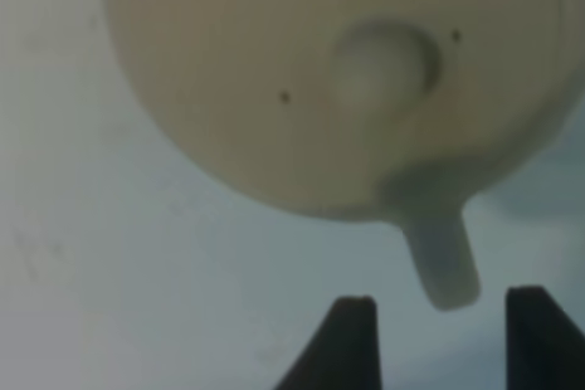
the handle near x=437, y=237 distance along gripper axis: 2.3 cm.
